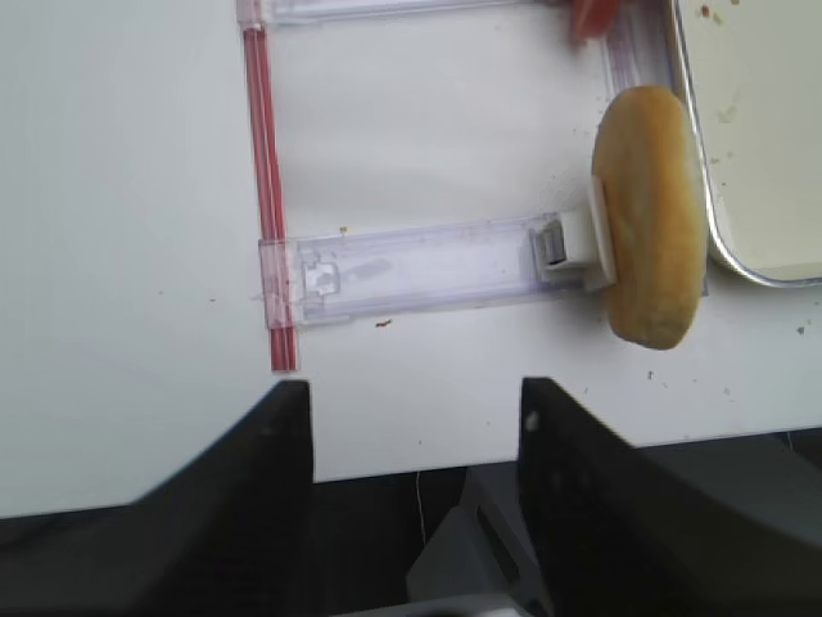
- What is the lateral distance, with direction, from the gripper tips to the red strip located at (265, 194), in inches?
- The side-to-side move that centers the gripper on the red strip located at (265, 194) is 2.6 inches left.
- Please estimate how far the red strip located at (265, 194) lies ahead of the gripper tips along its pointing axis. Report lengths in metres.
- In the pointing direction, the distance still to close between the jaws and the red strip located at (265, 194) is 0.175 metres.
